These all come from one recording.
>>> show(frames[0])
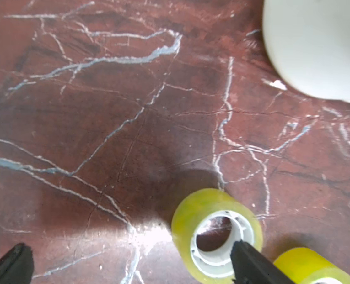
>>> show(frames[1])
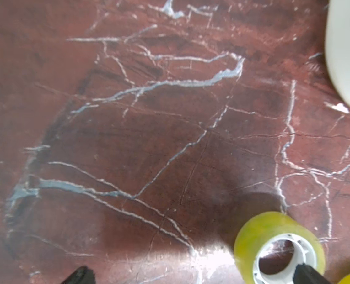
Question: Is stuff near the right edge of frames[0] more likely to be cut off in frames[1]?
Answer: Yes.

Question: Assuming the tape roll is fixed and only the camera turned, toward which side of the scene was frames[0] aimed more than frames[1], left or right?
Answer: Right.

